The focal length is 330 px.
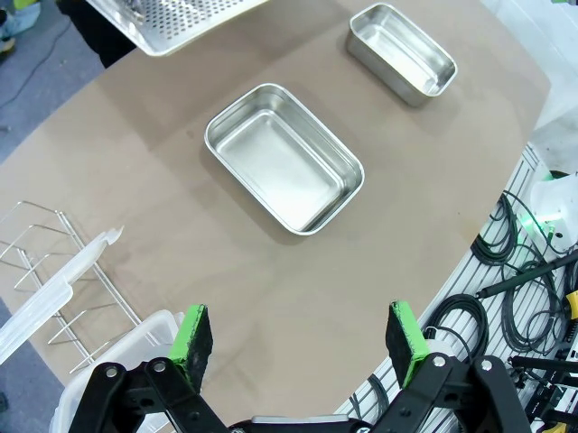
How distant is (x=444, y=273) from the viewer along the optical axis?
452mm

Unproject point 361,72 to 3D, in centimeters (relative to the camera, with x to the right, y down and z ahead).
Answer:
(12.1, -24.0, 49.3)

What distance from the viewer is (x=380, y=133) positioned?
47.5 centimetres

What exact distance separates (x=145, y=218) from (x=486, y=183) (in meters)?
0.543

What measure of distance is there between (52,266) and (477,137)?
2.333ft

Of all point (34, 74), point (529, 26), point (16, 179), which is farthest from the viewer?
point (34, 74)

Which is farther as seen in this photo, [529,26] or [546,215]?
[529,26]

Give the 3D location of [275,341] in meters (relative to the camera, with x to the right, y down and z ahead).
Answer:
(-0.015, 0.155, 0.394)

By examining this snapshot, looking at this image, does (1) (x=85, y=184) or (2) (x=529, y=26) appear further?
(2) (x=529, y=26)

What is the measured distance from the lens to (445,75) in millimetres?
493

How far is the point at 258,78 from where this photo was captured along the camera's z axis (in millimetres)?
458

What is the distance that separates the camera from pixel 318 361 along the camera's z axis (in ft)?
1.306

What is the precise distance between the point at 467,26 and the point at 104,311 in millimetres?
887

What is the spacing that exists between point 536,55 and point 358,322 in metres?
1.589

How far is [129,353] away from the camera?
1.079 feet

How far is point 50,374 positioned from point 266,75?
4.826 feet

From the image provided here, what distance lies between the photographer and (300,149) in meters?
0.447

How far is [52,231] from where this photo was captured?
0.368 m

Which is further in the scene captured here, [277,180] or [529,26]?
[529,26]

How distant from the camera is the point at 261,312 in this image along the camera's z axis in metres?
0.398

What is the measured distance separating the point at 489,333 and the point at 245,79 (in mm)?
695

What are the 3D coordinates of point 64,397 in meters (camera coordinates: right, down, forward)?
(-0.268, 0.215, 0.284)

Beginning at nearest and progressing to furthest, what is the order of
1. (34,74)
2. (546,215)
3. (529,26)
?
(546,215)
(529,26)
(34,74)
